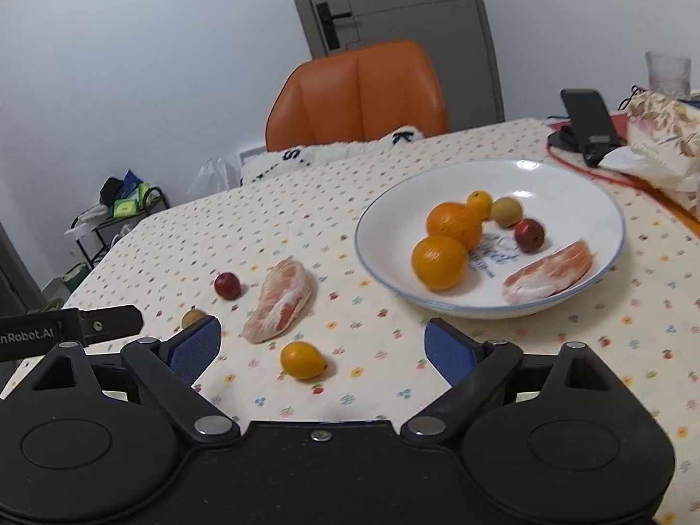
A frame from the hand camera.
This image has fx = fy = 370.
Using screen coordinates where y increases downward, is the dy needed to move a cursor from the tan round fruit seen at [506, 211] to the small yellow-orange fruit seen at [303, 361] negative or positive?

Positive.

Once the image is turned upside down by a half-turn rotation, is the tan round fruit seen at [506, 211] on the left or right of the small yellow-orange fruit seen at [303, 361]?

Left.

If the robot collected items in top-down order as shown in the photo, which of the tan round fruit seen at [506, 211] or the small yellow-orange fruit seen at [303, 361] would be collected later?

The small yellow-orange fruit.

